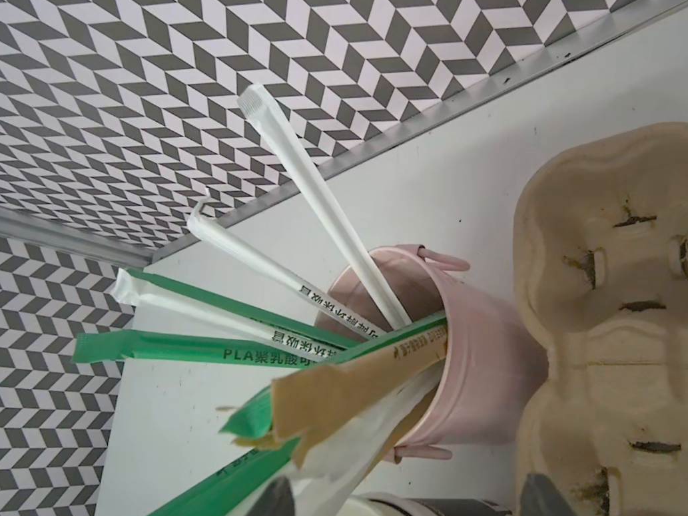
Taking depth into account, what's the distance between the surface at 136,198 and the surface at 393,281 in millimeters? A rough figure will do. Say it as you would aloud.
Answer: four hundred fifty-nine millimetres
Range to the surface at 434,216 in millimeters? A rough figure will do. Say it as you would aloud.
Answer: three hundred sixty-four millimetres
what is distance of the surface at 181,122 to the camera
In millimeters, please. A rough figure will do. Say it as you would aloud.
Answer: four hundred fifty-one millimetres
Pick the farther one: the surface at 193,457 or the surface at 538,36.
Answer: the surface at 193,457
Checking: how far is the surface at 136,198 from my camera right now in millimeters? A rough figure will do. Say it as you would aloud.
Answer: five hundred ninety-six millimetres
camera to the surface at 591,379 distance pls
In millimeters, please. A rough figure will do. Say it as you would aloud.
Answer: one hundred eighty-seven millimetres
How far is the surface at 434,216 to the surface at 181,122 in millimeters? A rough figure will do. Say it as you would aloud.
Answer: two hundred sixty-four millimetres
